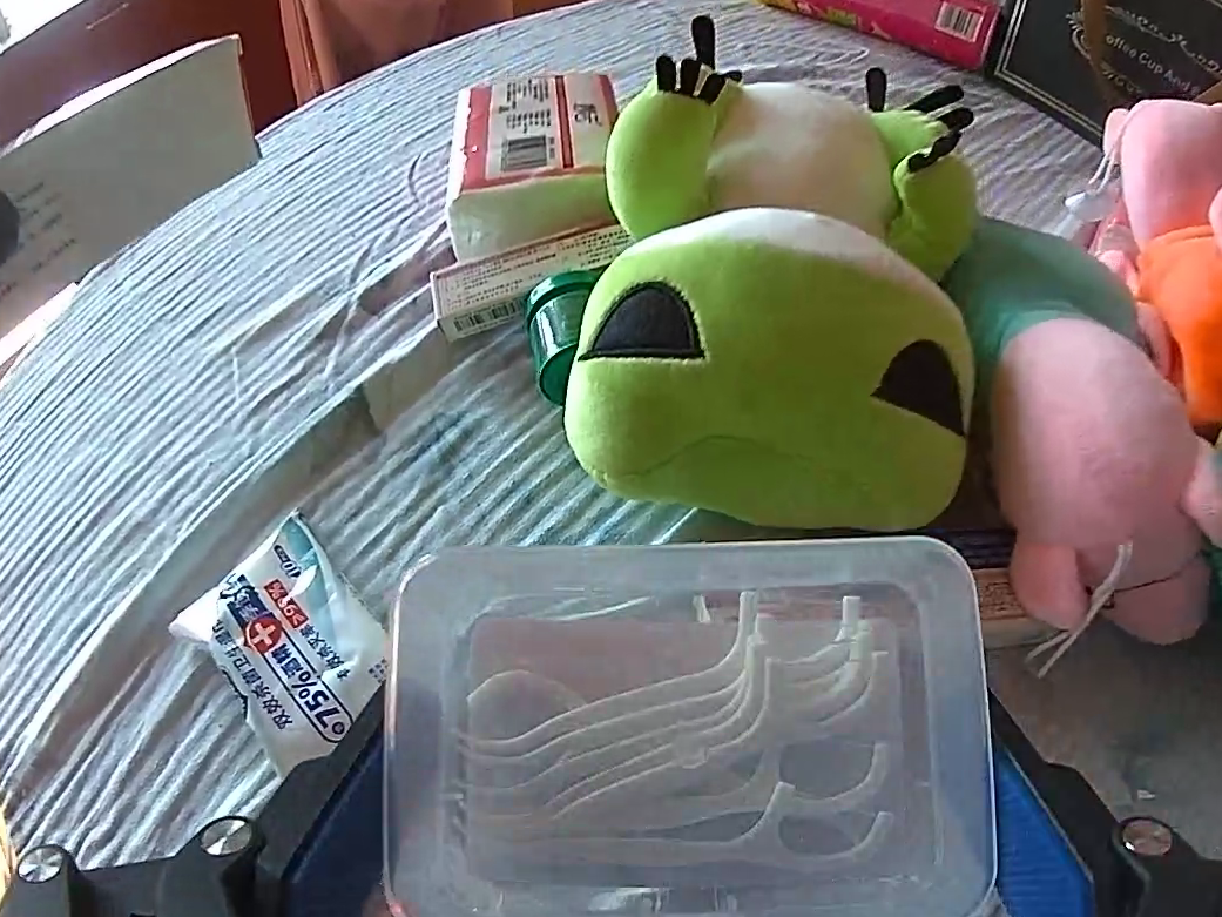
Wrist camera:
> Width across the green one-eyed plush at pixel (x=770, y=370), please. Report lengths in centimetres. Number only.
12.4
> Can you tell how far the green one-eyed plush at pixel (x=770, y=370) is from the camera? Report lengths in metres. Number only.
0.198
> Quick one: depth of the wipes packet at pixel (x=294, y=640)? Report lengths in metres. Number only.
0.218
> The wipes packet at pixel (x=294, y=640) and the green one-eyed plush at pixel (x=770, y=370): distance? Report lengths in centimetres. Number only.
17.9
